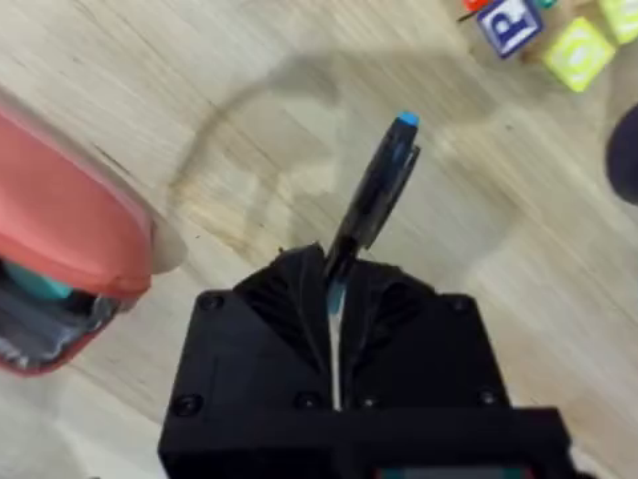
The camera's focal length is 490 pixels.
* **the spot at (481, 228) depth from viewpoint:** 12.8 inches.
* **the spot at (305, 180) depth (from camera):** 12.1 inches.
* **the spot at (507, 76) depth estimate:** 11.6 inches.
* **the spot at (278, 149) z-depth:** 11.9 inches.
